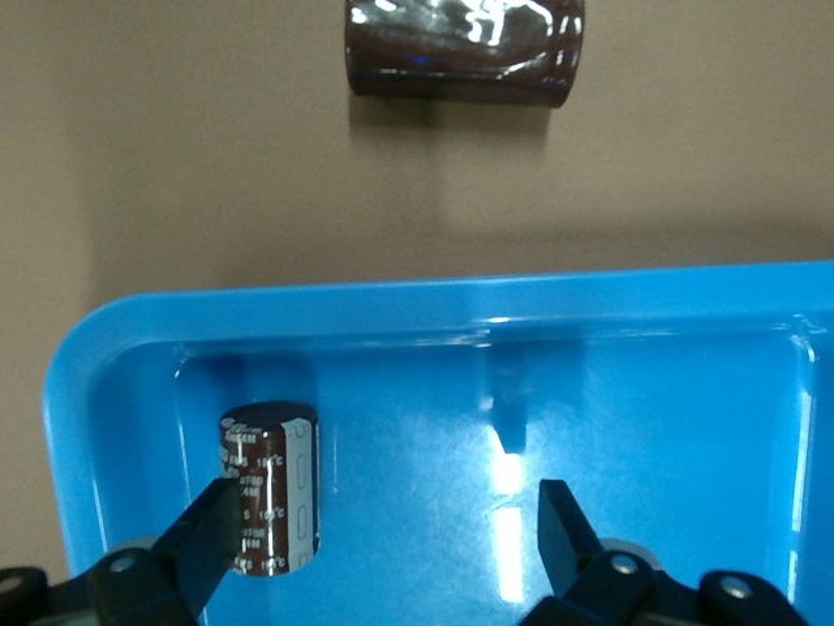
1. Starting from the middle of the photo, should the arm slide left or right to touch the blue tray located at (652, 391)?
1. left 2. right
2.
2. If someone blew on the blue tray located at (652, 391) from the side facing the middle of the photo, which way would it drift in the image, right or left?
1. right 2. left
1.
